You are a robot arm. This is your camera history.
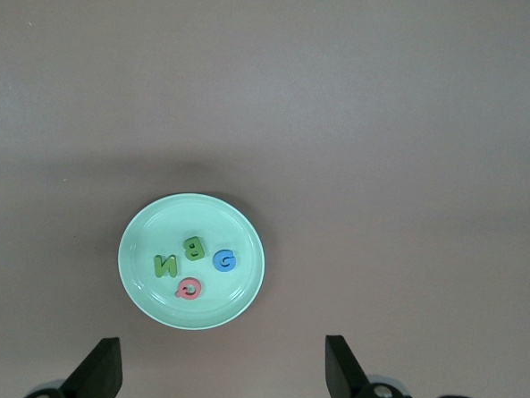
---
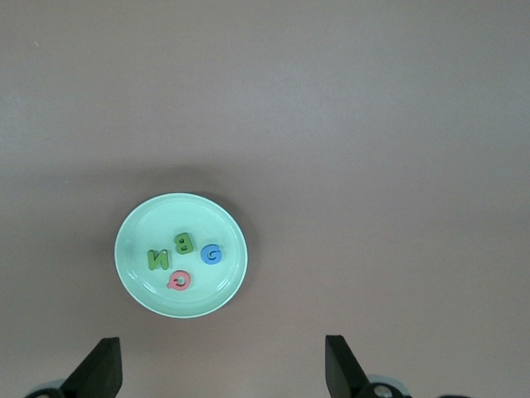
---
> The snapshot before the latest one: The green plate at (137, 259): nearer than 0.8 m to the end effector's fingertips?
Yes
